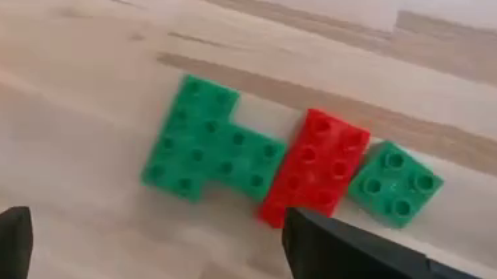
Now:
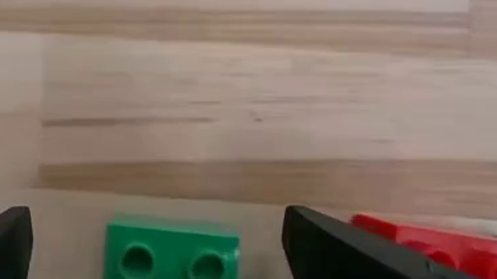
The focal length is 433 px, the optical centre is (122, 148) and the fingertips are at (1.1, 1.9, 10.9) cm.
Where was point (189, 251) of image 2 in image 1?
[216, 90]
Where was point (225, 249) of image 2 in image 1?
[231, 93]
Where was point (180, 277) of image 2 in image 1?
[210, 98]
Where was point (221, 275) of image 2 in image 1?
[225, 102]
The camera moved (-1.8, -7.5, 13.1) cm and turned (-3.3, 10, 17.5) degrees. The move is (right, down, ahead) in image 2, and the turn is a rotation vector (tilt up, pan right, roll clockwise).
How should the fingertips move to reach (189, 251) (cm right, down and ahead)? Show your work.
Match in image 1: (216, 90)
Lens distortion: small
With the camera's turn undone = (216, 90) rotated by (3.3, -10, -17.5) degrees = (115, 52)
Disparity in y = 52 − 251 = -199 px
Pixels from centre = 52 − 148 = -96 px
Depth = (focal length × move down − pixels from centre × move ahead) / disparity = (433 × (-7.5) − (-96) × 13.1) / (-199) = (-3247.5 − (-1257.6)) / (-199) = -1989.9 / (-199) = 10.0 cm
Right of the camera = (x − centre x) × depth / focal length = (189 − 122) × 10.0 / 433 = 1.5 cm
Down from the camera = (y − centre y) × depth / focal length = (251 − 148) × 10.0 / 433 = 2.4 cm
Offset = (right, down, depth) − fingertips = (1.5, 2.4, 10.0) − (1.1, 1.9, 10.9) = (0.4, 0.5, -0.9) cm
Between the fingers? yes
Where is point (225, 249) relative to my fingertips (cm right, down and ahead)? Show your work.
Match in image 1: (231, 93)
Lens distortion: small
With the camera's turn undone = (231, 93) rotated by (3.3, -10, -17.5) degrees = (130, 51)
Disparity in y = 51 − 249 = -198 px
Pixels from centre = 51 − 148 = -97 px
Depth = (focal length × move down − pixels from centre × move ahead) / disparity = (433 × (-7.5) − (-97) × 13.1) / (-198) = (-3247.5 − (-1270.7)) / (-198) = -1976.8 / (-198) = 10.0 cm
Right of the camera = (x − centre x) × depth / focal length = (225 − 122) × 10.0 / 433 = 2.4 cm
Down from the camera = (y − centre y) × depth / focal length = (249 − 148) × 10.0 / 433 = 2.3 cm
Offset = (right, down, depth) − fingertips = (2.4, 2.3, 10.0) − (1.1, 1.9, 10.9) = (1.3, 0.4, -0.9) cm
Between the fingers? yes
